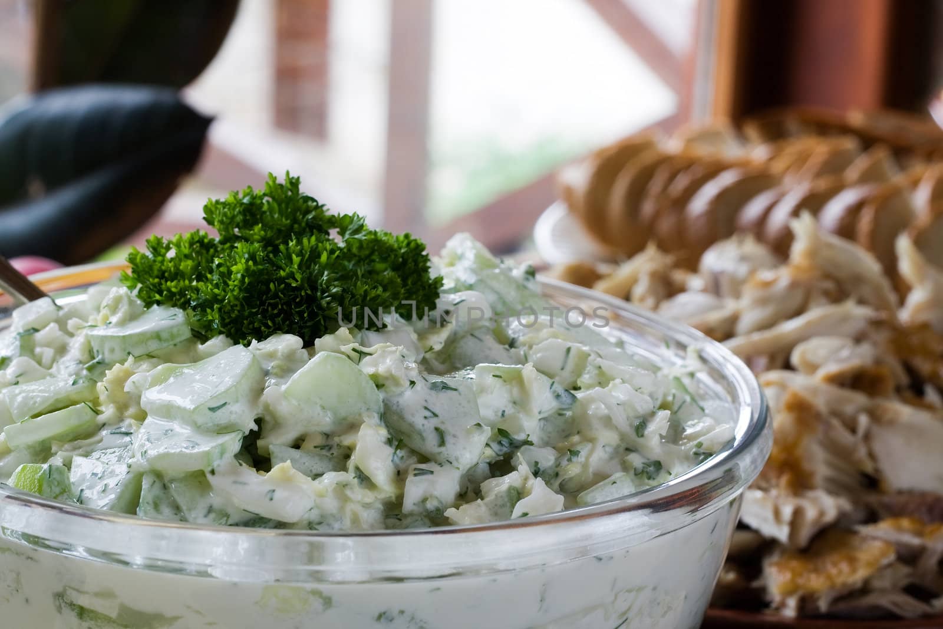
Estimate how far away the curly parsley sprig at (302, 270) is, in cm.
81.7
